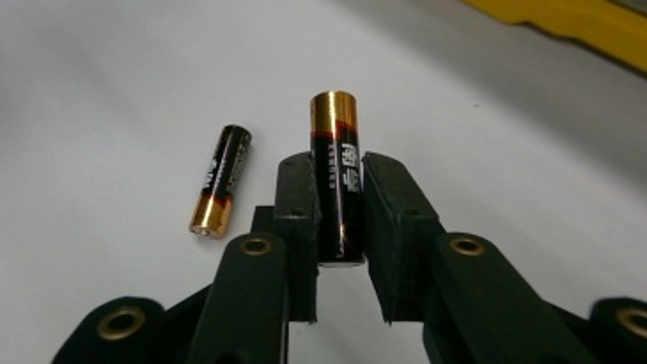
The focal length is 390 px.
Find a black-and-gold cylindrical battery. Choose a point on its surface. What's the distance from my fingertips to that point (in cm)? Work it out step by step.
Where the fingertips would meet: pixel (334, 183), depth: about 11.2 cm
Black-and-gold cylindrical battery: pixel (215, 205), depth: about 15.3 cm
Ahead = object depth - fingertip depth = 15.3 - 11.2 = 4.1 cm
Right of the fingertips: about -4.4 cm
Down from the fingertips: about 1.1 cm
Straight-line distance = sqrt(ahead^2 + right^2 + down^2) = sqrt(4.1^2 + (-4.4)^2 + 1.1^2) = 6.1 cm
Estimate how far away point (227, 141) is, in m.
0.166
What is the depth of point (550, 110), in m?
0.175
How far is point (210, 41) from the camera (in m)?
0.218
